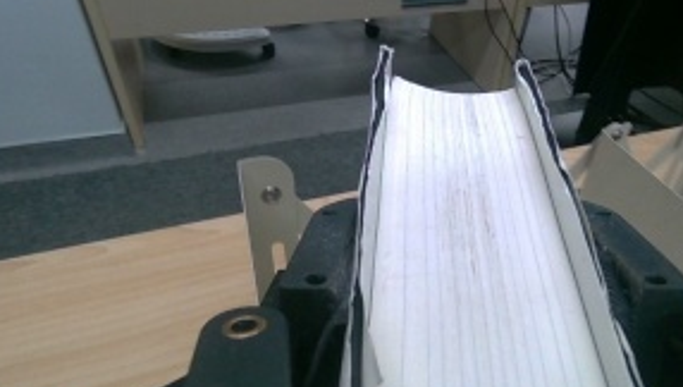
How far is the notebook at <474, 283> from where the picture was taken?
Looks like 3.4 inches.
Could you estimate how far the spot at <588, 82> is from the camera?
Approximately 59.9 inches.
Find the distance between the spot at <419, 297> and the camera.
I'd say 3.3 inches.
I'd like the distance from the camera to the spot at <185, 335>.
Close to 14.6 inches.
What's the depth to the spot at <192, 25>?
Its depth is about 54.9 inches.
